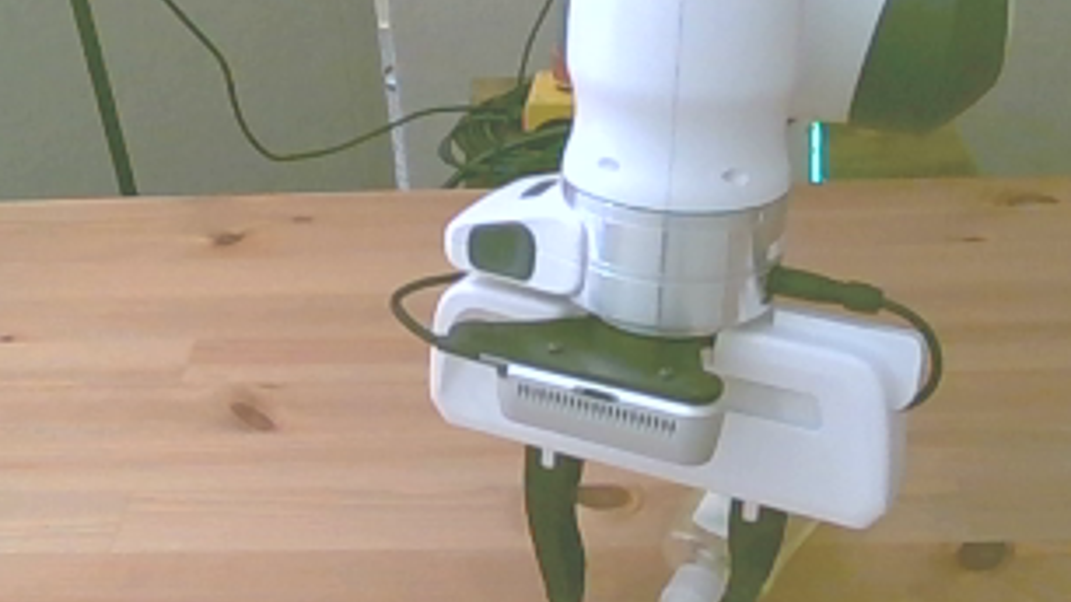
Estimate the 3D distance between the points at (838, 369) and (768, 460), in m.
0.050
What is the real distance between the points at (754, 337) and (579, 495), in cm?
13.3
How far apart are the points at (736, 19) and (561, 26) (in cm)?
10.3
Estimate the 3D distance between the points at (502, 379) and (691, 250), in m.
0.121
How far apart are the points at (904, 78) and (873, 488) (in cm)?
16.1
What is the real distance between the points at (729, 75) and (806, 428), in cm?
14.2
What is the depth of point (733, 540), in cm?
56.5
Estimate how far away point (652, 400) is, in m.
0.550
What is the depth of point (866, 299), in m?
0.509
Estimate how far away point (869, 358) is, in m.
0.506
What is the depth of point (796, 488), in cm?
53.4
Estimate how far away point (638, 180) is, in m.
0.492
